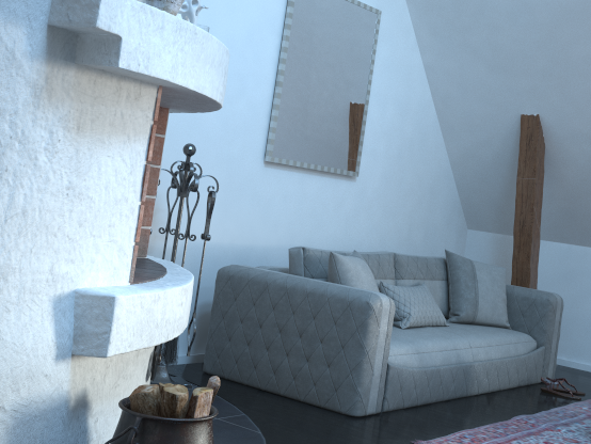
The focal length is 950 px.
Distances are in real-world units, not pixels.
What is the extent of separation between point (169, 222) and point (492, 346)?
86.5 inches

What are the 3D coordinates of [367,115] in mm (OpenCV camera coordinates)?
(509, -752, 6665)

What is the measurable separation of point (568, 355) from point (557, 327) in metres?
0.97

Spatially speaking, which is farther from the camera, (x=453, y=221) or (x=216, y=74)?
(x=453, y=221)

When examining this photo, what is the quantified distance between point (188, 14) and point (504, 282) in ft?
12.6

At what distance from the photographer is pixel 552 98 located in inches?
260

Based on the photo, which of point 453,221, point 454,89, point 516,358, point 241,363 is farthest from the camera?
point 453,221

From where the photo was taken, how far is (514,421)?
5.08 meters

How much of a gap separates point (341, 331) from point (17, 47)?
242 cm

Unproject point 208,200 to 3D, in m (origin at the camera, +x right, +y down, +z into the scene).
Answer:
(-0.45, -0.12, 5.07)

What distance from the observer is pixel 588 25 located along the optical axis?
6.06 m

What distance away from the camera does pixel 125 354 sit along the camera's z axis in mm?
3526

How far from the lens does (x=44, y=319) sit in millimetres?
3065

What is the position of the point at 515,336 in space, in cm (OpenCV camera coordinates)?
(146, 76, 621)

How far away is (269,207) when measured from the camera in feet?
19.6

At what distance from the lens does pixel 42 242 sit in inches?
120

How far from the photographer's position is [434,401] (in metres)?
5.32

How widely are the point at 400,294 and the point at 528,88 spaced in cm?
197

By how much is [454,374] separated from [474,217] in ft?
8.63

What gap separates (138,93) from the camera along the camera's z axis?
131 inches

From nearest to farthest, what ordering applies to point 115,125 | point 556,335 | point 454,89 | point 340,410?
point 115,125 < point 340,410 < point 556,335 < point 454,89

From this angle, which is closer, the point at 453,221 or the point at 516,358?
the point at 516,358
